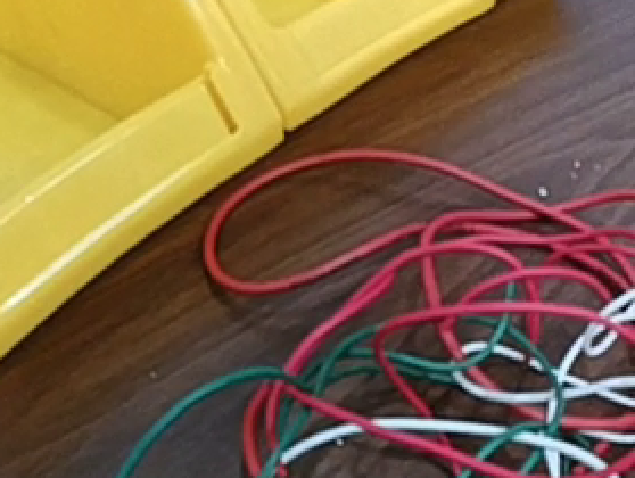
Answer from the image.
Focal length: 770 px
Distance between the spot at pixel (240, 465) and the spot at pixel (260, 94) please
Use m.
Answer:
0.102
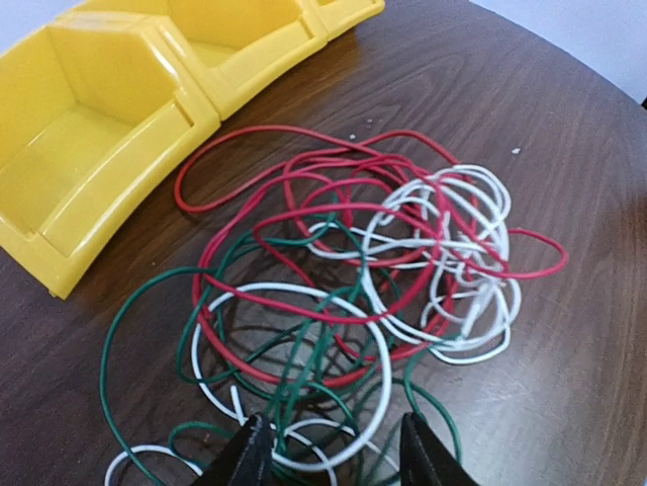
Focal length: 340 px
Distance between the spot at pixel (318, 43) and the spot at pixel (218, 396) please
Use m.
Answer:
0.232
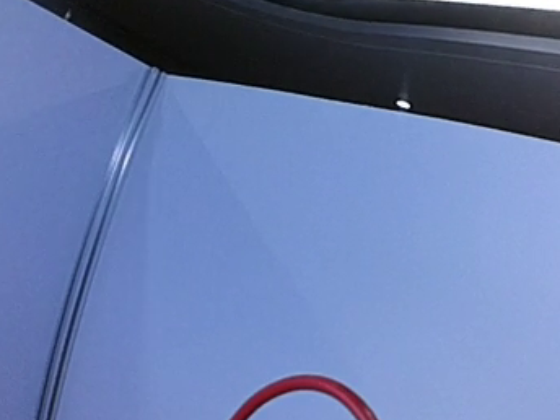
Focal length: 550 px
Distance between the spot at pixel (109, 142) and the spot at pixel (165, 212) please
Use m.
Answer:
0.197
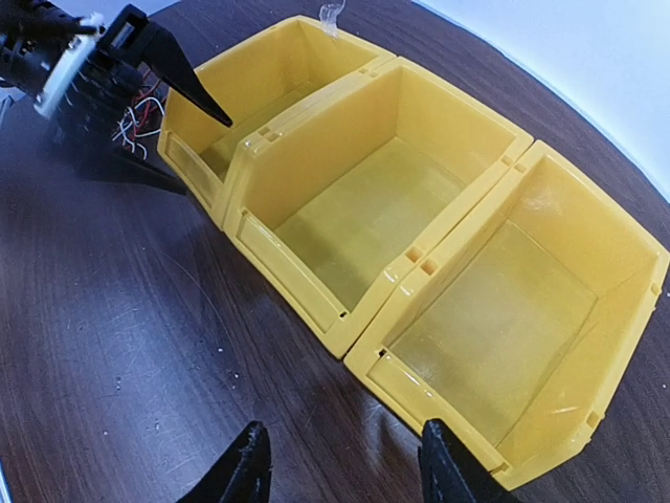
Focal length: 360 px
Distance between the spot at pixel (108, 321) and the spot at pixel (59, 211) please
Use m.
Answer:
0.165
